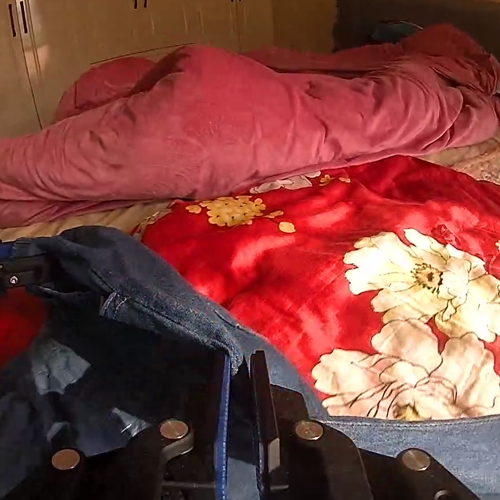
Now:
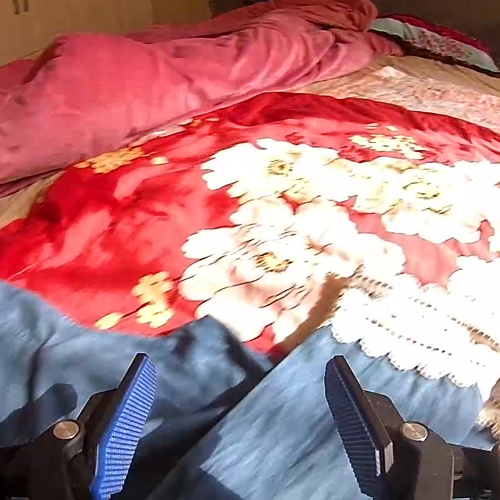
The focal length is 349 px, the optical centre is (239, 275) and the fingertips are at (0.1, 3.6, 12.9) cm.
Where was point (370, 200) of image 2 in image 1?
out of view
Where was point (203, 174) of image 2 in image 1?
[346, 271]
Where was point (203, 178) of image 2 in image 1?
[346, 276]
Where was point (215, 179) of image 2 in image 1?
[358, 281]
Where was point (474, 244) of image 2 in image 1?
out of view
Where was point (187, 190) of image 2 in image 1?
[324, 288]
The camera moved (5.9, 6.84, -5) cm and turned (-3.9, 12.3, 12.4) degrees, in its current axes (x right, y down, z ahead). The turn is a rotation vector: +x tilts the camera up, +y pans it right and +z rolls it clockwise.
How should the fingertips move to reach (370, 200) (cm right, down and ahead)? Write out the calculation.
In image 1: out of view, so can't triangulate
Depth ~ 31.4 cm
Right of the camera ~ 12.6 cm
Down from the camera ~ -7.2 cm
From the fingertips = (right, down, depth) - fingertips = (12.6, -7.2, 31.4) - (0.1, 3.6, 12.9) = (12.5, -10.8, 18.5) cm
Is that point where the fingertips would close? no
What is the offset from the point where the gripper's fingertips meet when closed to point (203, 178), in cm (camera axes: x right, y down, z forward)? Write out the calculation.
In image 1: (346, 276)
Lens distortion: small
Corrected for the turn = (346, 276) rotated by (3.9, -12.3, -12.4) degrees = (264, 238)
Parallax in x = 264 - 203 = 61 px
Pixels from centre = 264 - 239 = 25 px
Depth = (focal length * move right - pixels from centre * move ahead) / parallax = (349 * 5.9 - 25 * (-5)) / 61 = (2059.1 - (-125)) / 61 = 2184.1 / 61 = 35.8 cm
Right of the camera ~ -3.8 cm
Down from the camera ~ -10.3 cm
From the fingertips = (right, down, depth) - fingertips = (-3.8, -10.3, 35.8) - (0.1, 3.6, 12.9) = (-3.9, -13.9, 22.9) cm
Is that point where the fingertips would close? no
